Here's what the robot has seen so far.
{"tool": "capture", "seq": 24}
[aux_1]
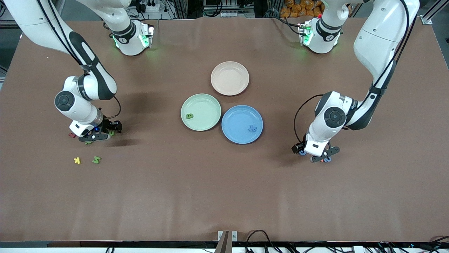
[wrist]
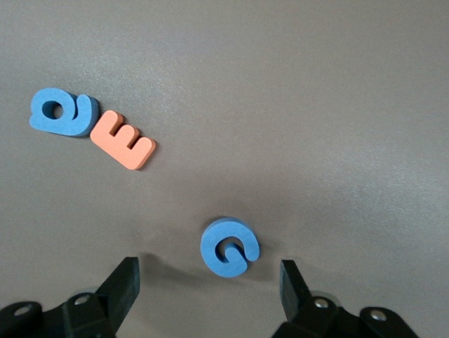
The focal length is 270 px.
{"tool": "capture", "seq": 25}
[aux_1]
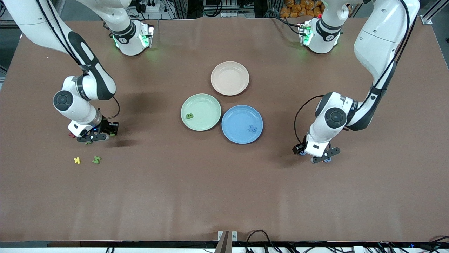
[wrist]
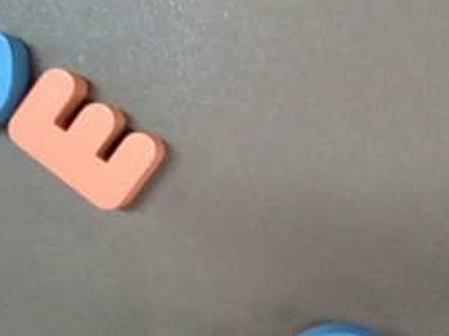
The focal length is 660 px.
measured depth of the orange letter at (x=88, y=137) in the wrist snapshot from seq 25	155 mm
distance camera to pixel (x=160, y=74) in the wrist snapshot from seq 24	150 mm
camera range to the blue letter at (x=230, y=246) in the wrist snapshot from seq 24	153 mm
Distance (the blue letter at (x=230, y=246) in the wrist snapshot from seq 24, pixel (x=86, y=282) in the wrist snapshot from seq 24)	90 mm
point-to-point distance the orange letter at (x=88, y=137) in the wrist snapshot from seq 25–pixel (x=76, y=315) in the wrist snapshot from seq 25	44 mm
